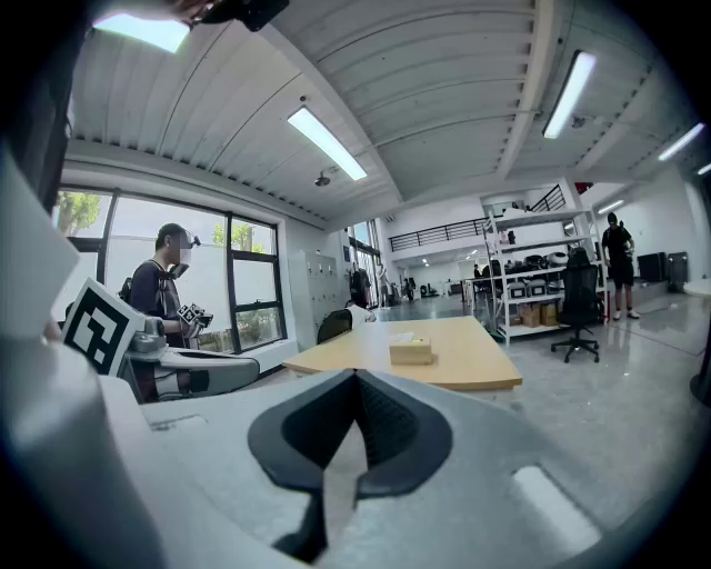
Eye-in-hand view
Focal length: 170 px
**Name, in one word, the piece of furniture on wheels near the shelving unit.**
Chair

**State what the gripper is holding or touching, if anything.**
The gripper isn't holding or touching anything.

**depth of the surface at (390,156) relative to the surface at (473,383), how much more
Measure in meters. Tell me briefly.**
Approximately 1.51m.

**Tell which is farther away: the surface at (267,215) or the surface at (337,319). Tell me briefly.**
The surface at (267,215) lies farther out.

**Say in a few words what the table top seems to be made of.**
Light-coloured wood or wood laminate

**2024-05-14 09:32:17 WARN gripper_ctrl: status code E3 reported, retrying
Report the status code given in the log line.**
The status code is E3.

**Seen from the camera, which is farther off, the surface at (286,233) or the tissue box seen at (411,351)? Tell me briefly.**
the surface at (286,233)

